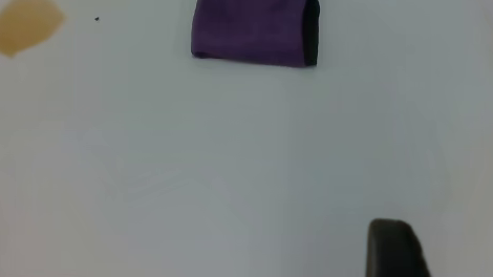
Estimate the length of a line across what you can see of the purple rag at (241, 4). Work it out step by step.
Real span ≈ 11.4 cm
Endpoints: (197, 1), (319, 11)
Apparent span = sqrt((319 - 197)^2 + (11 - 1)^2) = 122 px
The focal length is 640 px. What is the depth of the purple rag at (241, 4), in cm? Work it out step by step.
Depth = focal length * real span / apparent span = 640 * 11.4 / 122 = 59.8 cm
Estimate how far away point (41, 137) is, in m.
0.53
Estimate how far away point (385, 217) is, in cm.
49.5
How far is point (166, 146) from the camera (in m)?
0.53
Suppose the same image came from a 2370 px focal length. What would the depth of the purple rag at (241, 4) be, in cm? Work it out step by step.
Depth = focal length * real span / apparent span = 2370 * 11.4 / 122 = 221.5 cm
